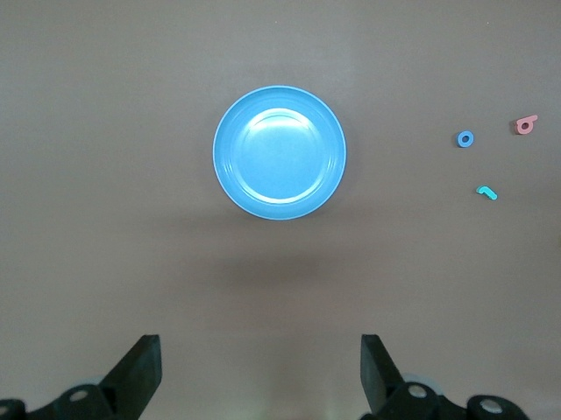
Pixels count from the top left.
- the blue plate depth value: 521 mm
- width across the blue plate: 197 mm
